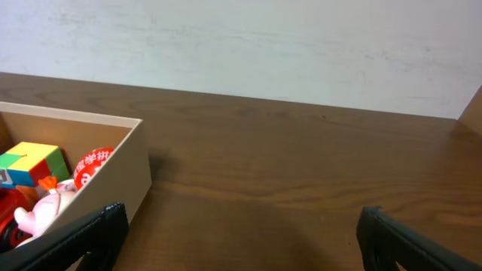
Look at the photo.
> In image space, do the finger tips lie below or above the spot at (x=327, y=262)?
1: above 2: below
1: above
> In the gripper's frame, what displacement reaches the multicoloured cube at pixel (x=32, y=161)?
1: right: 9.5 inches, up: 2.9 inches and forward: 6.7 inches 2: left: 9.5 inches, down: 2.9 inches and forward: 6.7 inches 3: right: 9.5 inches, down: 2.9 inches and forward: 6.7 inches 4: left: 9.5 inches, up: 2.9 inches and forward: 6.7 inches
2: left: 9.5 inches, down: 2.9 inches and forward: 6.7 inches
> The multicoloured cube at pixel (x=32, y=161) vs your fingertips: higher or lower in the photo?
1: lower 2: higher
2: higher
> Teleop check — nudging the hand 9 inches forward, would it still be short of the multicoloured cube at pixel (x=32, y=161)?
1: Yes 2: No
2: No
